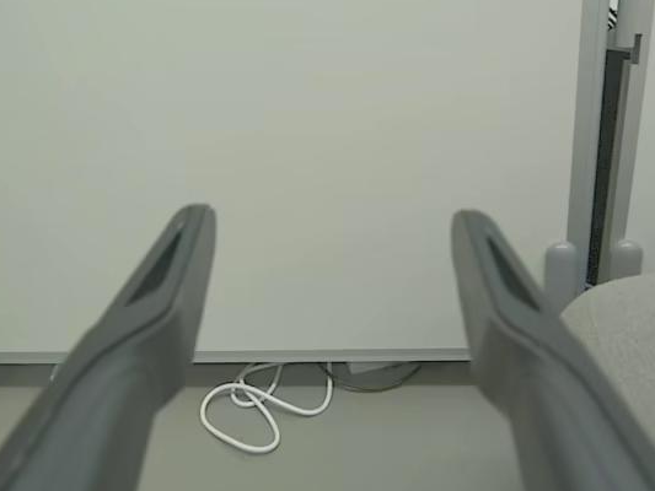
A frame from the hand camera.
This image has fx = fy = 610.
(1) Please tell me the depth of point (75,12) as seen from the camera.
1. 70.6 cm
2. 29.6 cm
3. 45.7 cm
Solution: 1. 70.6 cm
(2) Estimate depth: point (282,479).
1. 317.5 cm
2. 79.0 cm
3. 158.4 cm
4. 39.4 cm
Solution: 2. 79.0 cm
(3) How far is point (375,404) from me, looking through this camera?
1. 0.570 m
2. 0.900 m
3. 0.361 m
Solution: 2. 0.900 m
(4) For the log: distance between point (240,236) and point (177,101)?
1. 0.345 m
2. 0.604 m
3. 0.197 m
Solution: 3. 0.197 m
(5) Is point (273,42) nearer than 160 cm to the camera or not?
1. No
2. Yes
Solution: 2. Yes
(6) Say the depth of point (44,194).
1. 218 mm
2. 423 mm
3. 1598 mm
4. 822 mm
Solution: 4. 822 mm
